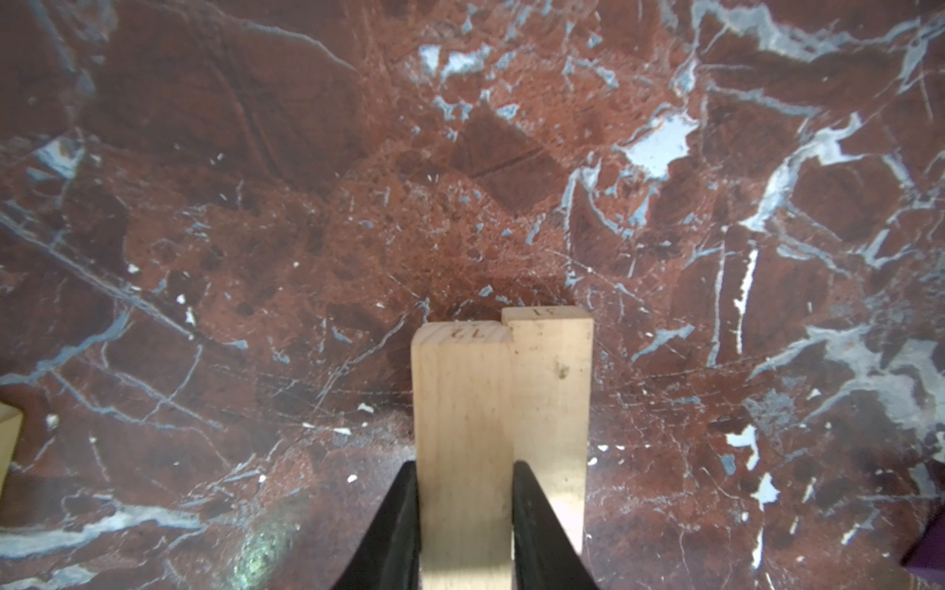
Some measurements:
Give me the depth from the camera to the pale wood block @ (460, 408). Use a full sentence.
The distance between the camera and the pale wood block @ (460, 408) comes out to 3.1 inches.

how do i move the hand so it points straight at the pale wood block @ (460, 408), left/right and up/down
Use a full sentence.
Before approaching the pale wood block @ (460, 408), the arm must first move 0.1 inches to the left and 1.1 inches up.

